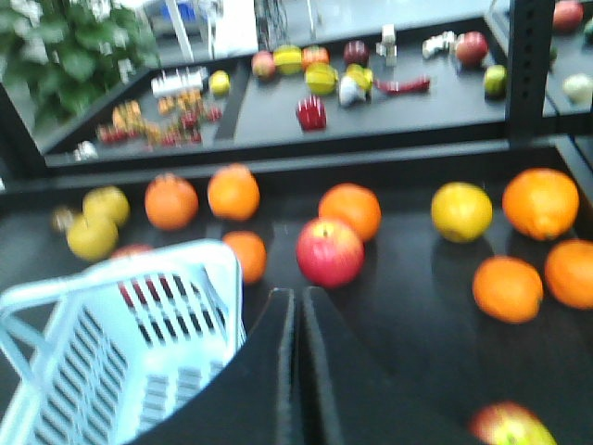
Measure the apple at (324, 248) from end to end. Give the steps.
Physical size ≈ 9.9 cm
Endpoints: (304, 228), (353, 278)
Apparent size = √((353 - 304)² + (278 - 228)²) = 70 px
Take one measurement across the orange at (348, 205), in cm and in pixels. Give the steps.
Physical size ≈ 9.8 cm
Endpoints: (325, 192), (380, 223)
Apparent size = √((380 - 325)² + (223 - 192)²) = 63 px
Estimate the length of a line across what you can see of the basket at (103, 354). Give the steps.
Physical size ≈ 19.9 cm
Endpoints: (19, 374), (241, 322)
Apparent size = √((241 - 19)² + (374 - 322)²) = 228 px
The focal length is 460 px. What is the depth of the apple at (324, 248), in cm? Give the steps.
Distance from the camera = focal length · physical size / apparent size = 460 · 9.9 / 70 = 65.1 cm
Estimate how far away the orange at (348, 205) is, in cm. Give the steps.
Distance from the camera = focal length · physical size / apparent size = 460 · 9.8 / 63 = 71.6 cm
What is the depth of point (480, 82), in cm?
115.7
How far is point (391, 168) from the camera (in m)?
0.811
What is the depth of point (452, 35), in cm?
135.4
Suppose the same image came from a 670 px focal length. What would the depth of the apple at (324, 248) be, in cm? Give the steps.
Distance from the camera = focal length · physical size / apparent size = 670 · 9.9 / 70 = 94.8 cm
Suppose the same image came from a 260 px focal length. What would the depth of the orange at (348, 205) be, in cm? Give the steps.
Distance from the camera = focal length · physical size / apparent size = 260 · 9.8 / 63 = 40.4 cm
